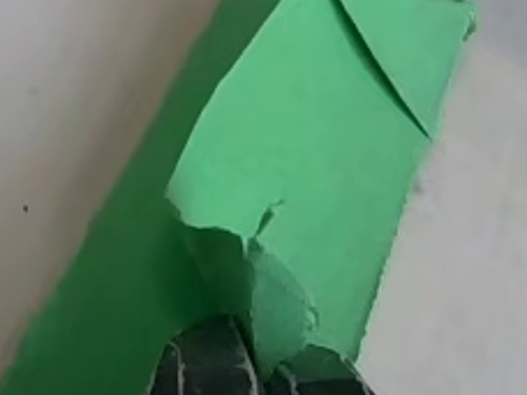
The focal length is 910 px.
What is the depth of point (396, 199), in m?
0.13
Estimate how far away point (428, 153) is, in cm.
13.7
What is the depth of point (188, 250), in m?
0.11
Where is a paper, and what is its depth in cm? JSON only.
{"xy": [132, 287], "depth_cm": 10.4}
